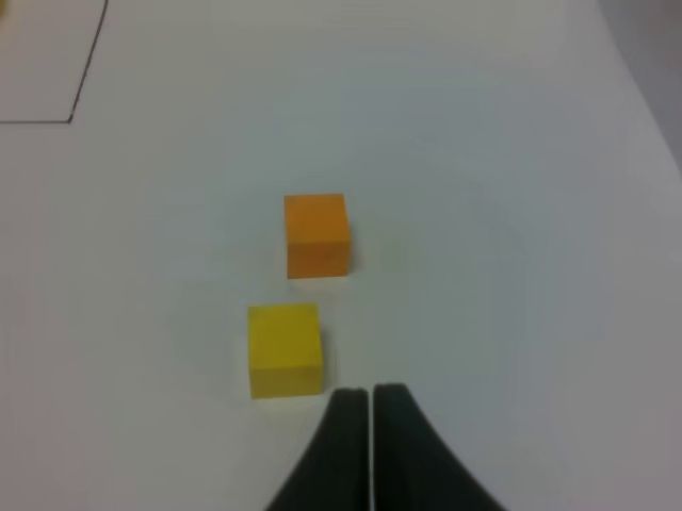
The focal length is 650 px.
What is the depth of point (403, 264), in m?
0.452
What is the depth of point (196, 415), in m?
0.369
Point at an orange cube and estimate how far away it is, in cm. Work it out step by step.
Pixel: (317, 233)
Opposite edges: (315, 193), (320, 278)
Size in pixels = √((320 - 315)² + (278 - 193)²) = 85 px
Real size ≈ 5.7 cm
Depth = focal length × real size / size in pixels = 650 × 5.7 / 85 = 43.6 cm
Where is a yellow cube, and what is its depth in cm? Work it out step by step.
Pixel: (283, 349)
Opposite edges: (283, 305), (287, 396)
Size in pixels = √((287 - 283)² + (396 - 305)²) = 91 px
Real size ≈ 5.3 cm
Depth = focal length × real size / size in pixels = 650 × 5.3 / 91 = 37.9 cm
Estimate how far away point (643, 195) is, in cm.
51.6
